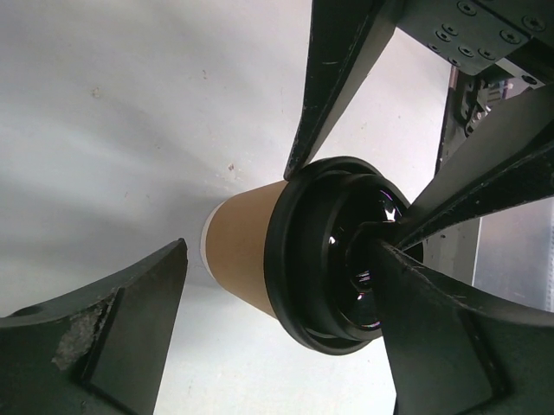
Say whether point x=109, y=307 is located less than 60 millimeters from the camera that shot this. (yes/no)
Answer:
No
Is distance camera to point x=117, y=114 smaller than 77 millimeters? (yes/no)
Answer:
No
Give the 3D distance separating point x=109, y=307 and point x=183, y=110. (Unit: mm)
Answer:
approx 140 millimeters
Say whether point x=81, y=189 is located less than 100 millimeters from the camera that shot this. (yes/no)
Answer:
No
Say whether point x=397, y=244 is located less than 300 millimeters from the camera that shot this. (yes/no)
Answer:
Yes
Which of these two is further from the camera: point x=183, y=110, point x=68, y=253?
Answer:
It would be point x=183, y=110.
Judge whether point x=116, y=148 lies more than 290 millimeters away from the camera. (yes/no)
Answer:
No
